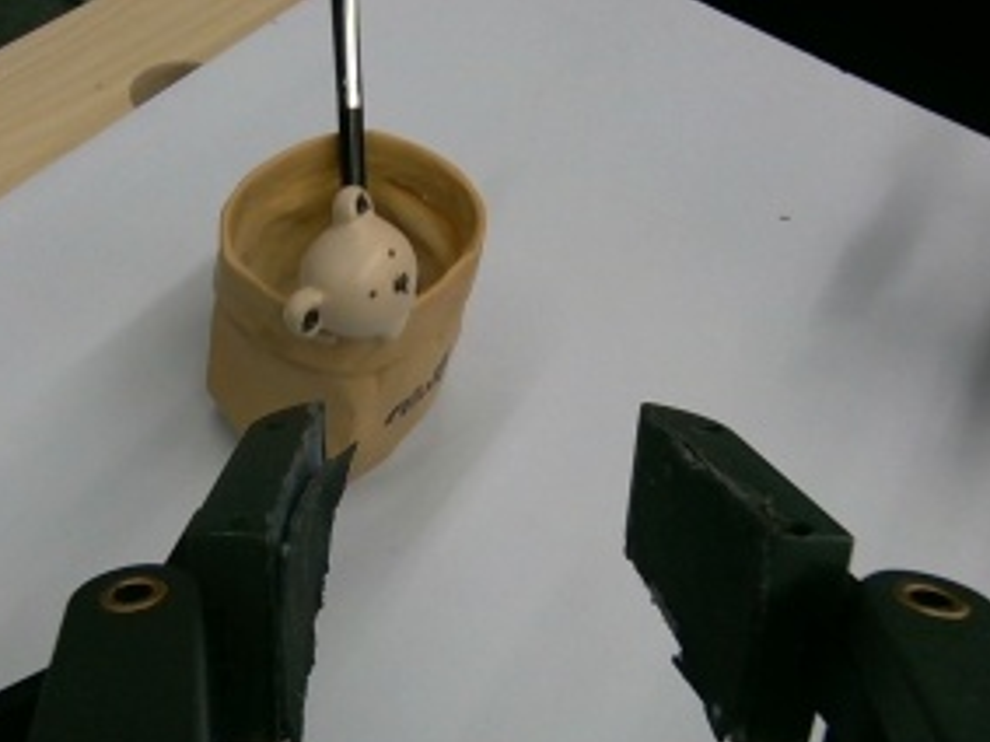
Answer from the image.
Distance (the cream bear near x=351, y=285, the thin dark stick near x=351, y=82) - 8.1 centimetres
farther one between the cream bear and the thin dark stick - the thin dark stick
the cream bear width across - 2.5 centimetres
